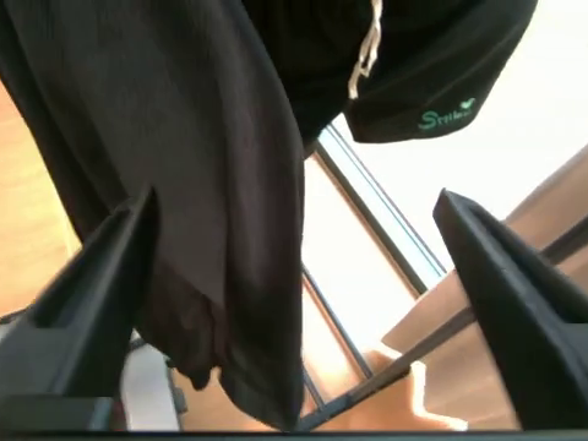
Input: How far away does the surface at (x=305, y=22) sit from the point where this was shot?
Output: From the lens, the surface at (x=305, y=22) is about 47.6 cm away.
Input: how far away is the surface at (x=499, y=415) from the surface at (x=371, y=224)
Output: Measured in 3D, the distance from the surface at (x=371, y=224) to the surface at (x=499, y=415) is 68.8 cm.
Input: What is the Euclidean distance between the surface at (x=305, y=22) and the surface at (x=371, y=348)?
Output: The distance from the surface at (x=305, y=22) to the surface at (x=371, y=348) is 98.3 cm.
